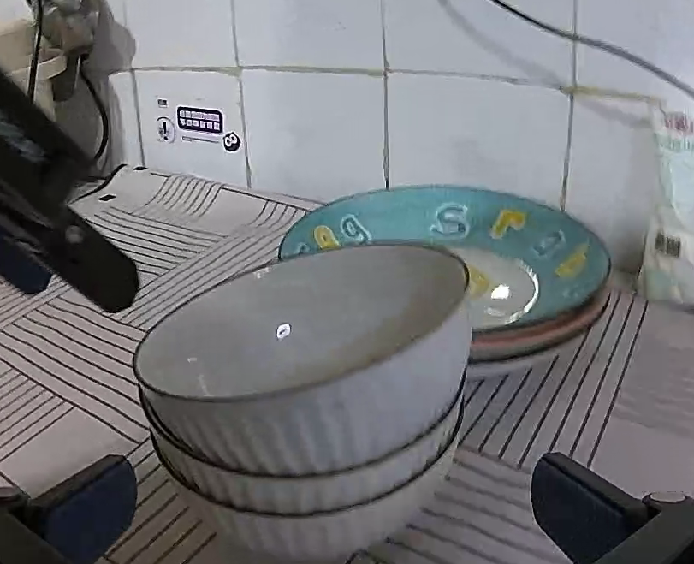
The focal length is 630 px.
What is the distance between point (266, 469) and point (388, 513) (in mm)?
44

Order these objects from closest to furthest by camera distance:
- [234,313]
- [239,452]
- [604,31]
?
[239,452] → [234,313] → [604,31]

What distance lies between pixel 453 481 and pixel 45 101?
0.57 metres

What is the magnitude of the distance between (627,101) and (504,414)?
24.3 cm

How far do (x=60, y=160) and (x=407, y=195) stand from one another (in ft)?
1.10

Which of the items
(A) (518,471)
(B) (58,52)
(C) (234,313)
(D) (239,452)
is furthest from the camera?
(B) (58,52)

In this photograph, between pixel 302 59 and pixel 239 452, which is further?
pixel 302 59

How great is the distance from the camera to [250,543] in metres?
0.19

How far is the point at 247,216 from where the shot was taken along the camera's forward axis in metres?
0.56

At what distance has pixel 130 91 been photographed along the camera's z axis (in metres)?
0.65

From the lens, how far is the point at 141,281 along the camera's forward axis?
0.46 meters

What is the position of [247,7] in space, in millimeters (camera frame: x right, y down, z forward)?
(-87, -246, 527)

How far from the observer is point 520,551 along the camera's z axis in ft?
0.76

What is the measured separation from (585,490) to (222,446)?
0.11m

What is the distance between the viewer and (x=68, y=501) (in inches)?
3.83

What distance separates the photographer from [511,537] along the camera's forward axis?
0.789 feet

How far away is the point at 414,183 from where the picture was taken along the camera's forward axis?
0.52 metres

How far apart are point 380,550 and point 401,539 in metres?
0.01

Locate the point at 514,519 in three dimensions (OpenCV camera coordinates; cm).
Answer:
(7.1, 9.9, 24.8)

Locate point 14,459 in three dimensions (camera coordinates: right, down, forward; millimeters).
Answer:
(-169, 89, 285)

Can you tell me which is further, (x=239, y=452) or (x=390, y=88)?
(x=390, y=88)

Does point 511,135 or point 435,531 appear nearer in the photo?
point 435,531

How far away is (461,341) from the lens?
7.62 inches
